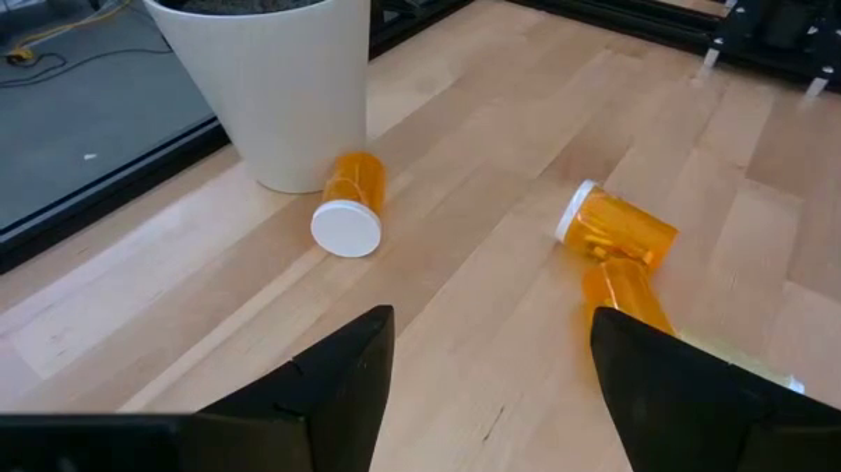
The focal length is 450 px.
Q: If the white cap at column 345, row 225 and the orange bottle at column 607, row 229 were packed in a box in reverse order from how the photo shows them, which side would the orange bottle at column 607, row 229 be on, left or right?
1) right
2) left
A: 2) left
Q: Taking horizontal pixel position as a number rising toward the right, does the orange bottle at column 607, row 229 score lower than the white cap at column 345, row 225?
1) no
2) yes
A: 1) no
